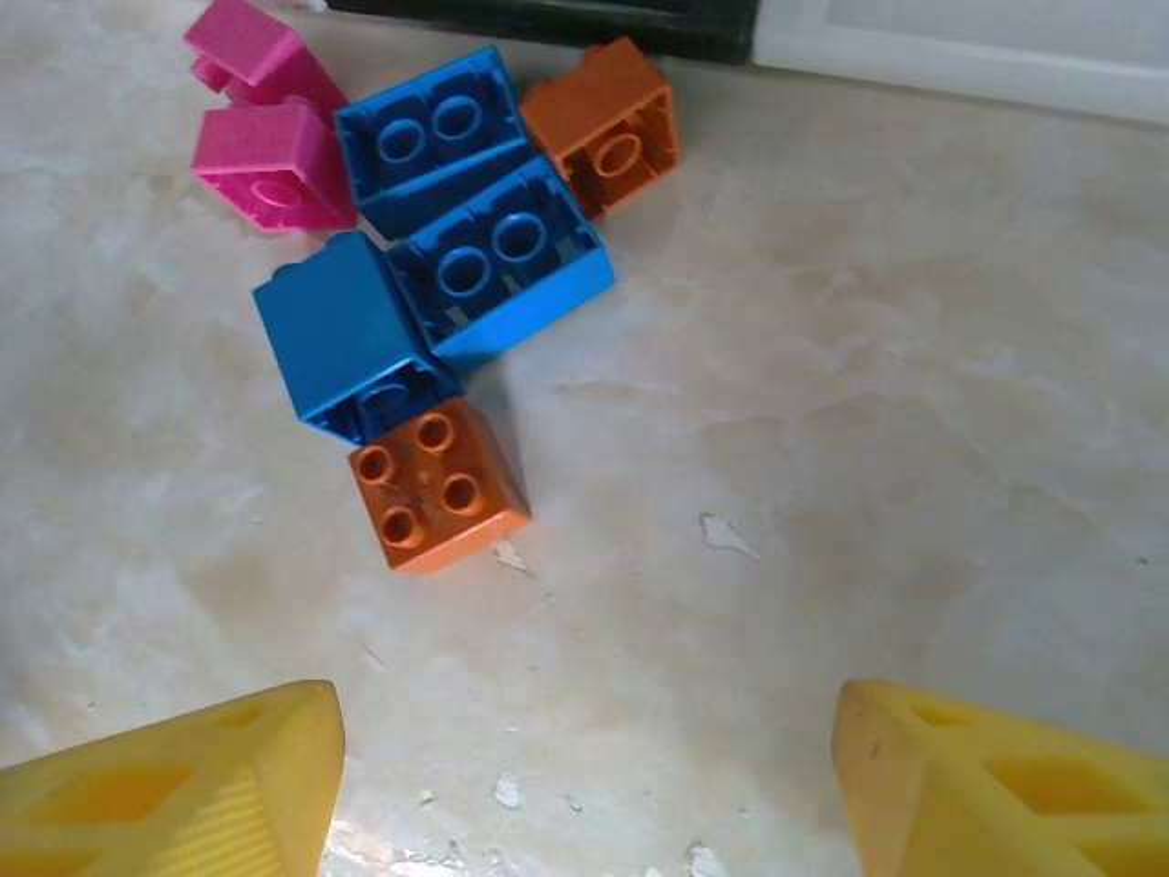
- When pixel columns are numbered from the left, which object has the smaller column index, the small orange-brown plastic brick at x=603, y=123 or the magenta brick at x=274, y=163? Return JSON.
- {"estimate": "the magenta brick"}
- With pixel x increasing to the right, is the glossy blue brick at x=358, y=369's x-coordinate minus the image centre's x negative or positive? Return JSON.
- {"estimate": "negative"}
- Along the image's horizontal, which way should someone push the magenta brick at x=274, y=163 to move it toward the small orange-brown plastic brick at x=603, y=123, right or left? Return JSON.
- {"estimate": "right"}
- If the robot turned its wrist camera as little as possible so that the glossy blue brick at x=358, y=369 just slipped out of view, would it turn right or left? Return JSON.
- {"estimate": "right"}
